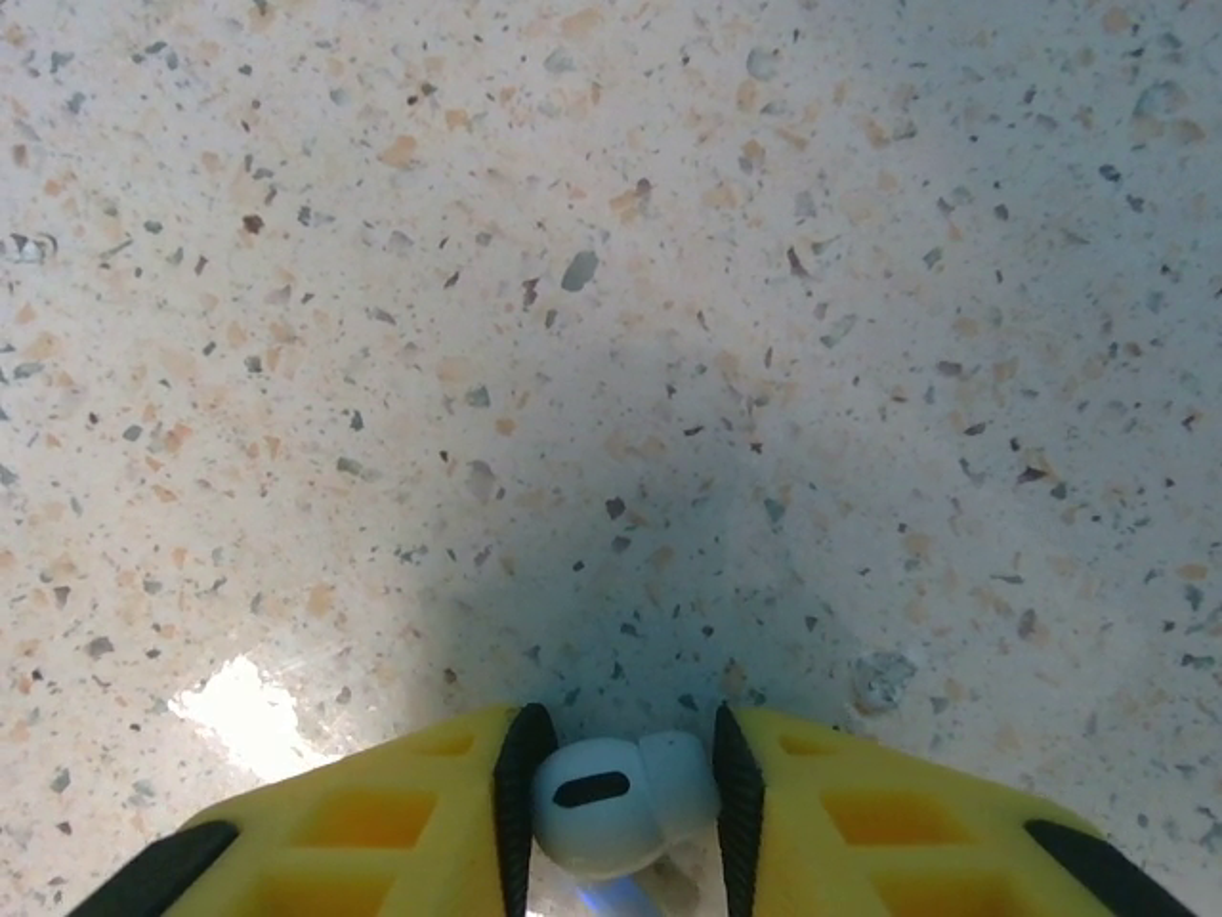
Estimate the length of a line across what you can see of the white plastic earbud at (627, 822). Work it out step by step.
Real size: about 1.5 cm
Endpoints: (617, 740), (634, 871)
Size in pixels = sqrt((634 - 617)^2 + (871 - 740)^2) = 132 px
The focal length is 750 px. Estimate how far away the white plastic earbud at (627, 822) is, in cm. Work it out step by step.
Depth = focal length * real size / size in pixels = 750 * 1.5 / 132 = 8.5 cm
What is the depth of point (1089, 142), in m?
0.09
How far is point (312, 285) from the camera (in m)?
0.09
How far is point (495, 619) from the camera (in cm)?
9.4
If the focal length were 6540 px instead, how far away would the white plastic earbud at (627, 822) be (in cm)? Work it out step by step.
Depth = focal length * real size / size in pixels = 6540 * 1.5 / 132 = 74.3 cm
